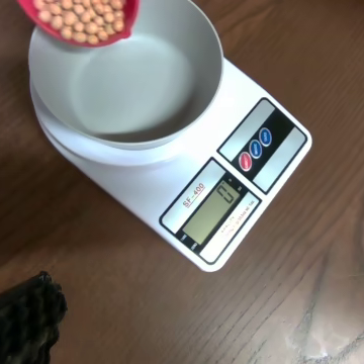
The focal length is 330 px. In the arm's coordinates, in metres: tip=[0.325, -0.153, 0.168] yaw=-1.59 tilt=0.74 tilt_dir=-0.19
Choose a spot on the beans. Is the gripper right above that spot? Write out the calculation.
Beans: pixel (83, 18)
Spot straight below the gripper: (186, 282)
Error right in the picture ≈ -0.075 m
Error up in the picture ≈ 0.156 m
Picture right, in the arm's axes = (cos(yaw), sin(yaw)) = (cos(-1.59), sin(-1.59)) = (-0.019, -1.000)
Picture up, in the arm's axes = (-sin(yaw), cos(yaw)) = (1.000, -0.019)
Move = error right × picture right + error up × picture up = -0.075 × (-0.019, -1.000) + 0.156 × (1.000, -0.019) = (0.157, 0.072) m
Goal = tip + move = (0.325, -0.153) + (0.157, 0.072) = (0.482, -0.081) m
Distance to move = √(0.157² + 0.072²) = 0.173 m
Lined up (within 0.02 m)? 0.173 ≥ 0.02, so no
